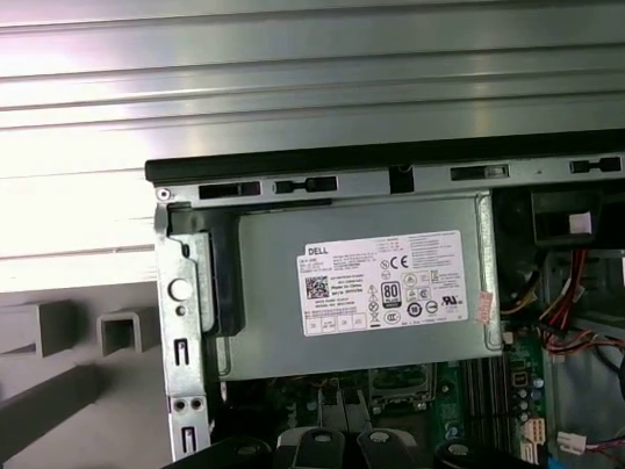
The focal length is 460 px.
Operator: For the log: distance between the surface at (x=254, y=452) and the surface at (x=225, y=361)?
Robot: Approx. 111 mm.
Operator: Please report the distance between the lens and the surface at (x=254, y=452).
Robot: Approx. 103 mm.
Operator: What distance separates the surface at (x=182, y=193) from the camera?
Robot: Approx. 203 mm.
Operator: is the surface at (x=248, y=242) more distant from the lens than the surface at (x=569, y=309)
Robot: Nope.
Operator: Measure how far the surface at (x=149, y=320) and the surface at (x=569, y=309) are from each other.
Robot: Approx. 303 mm.
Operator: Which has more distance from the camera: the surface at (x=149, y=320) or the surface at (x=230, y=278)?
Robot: The surface at (x=149, y=320).
